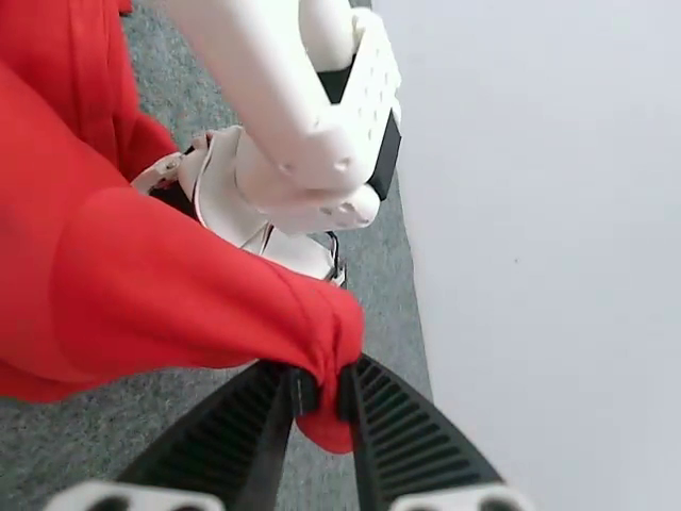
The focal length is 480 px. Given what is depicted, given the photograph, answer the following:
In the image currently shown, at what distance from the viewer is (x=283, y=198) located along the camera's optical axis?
0.197 m

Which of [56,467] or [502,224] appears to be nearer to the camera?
[56,467]

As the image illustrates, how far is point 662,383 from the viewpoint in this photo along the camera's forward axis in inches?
18.98

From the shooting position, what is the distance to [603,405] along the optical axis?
0.519 m

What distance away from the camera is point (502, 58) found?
1.607 ft

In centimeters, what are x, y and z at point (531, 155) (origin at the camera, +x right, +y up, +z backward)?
(18.8, 10.4, -50.1)

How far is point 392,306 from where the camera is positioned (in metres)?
0.578

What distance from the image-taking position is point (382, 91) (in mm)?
175

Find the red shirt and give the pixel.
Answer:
(128, 289)

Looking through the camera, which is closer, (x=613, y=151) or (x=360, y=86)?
(x=360, y=86)

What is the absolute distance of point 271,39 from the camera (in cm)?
12.3

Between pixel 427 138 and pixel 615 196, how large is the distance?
204 mm

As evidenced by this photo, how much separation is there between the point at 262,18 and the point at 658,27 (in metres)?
0.451

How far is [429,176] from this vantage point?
56.4 centimetres

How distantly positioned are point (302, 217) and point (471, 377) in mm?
468

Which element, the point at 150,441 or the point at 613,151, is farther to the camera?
the point at 613,151

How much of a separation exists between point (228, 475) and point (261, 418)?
0.68 inches

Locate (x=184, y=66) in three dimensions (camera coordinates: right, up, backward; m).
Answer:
(-0.115, 0.131, -0.334)
